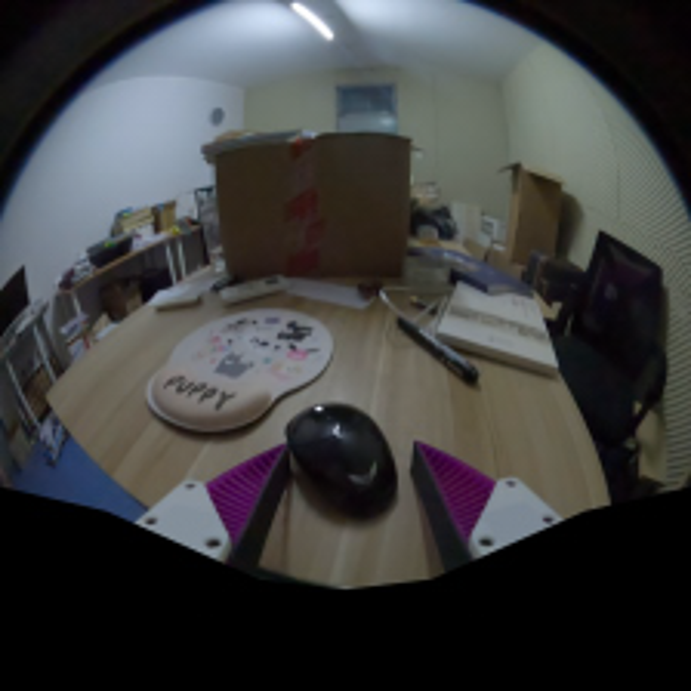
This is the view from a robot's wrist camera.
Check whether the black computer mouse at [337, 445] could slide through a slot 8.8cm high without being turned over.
yes

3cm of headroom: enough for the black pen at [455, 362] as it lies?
yes

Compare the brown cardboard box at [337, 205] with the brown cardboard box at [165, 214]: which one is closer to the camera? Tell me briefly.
Closer: the brown cardboard box at [337, 205]

